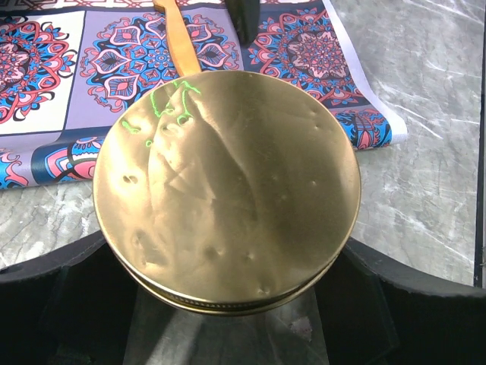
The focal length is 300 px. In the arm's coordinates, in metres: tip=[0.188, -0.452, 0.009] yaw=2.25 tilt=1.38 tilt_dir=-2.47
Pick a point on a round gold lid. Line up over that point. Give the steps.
Round gold lid: pixel (228, 190)
Where the gripper would land: (230, 219)
Offset right in the image ≈ -0.001 m
Offset up in the image ≈ -0.017 m, ignoring height (the point only appears above the landing spot because of the viewpoint)
Image right, in the arm's axes = (cos(yaw), sin(yaw)) = (cos(2.25), sin(2.25)) = (-0.628, 0.778)
Image up, in the arm's axes = (-sin(yaw), cos(yaw)) = (-0.778, -0.628)
Move = offset right · image right + offset up · image up = -0.001 · (-0.628, 0.778) + (-0.017) · (-0.778, -0.628) = (0.014, 0.010) m
Goal = tip + move = (0.188, -0.452) + (0.014, 0.010) = (0.202, -0.442) m
Length of the move = √(0.014² + 0.010²) = 0.017 m
Lined up already (within 0.02 m)? 0.017 < 0.02, so yes
